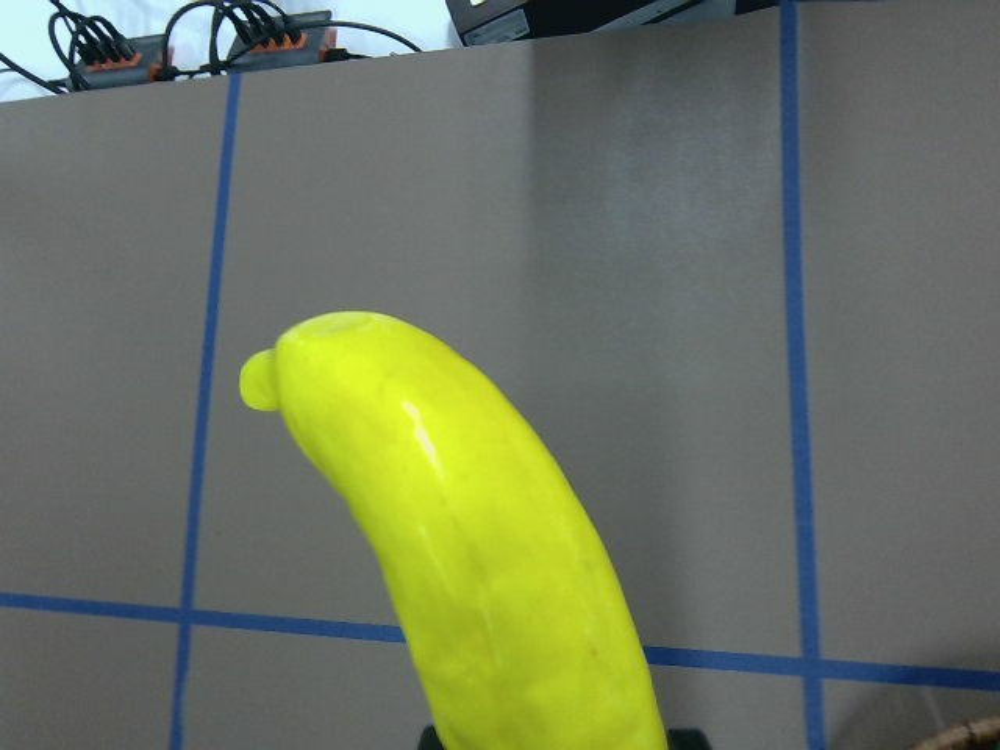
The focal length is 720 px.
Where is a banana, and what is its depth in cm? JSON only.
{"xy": [502, 582], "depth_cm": 12.5}
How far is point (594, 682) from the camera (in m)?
0.122
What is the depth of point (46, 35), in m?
0.755
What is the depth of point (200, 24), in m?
0.698
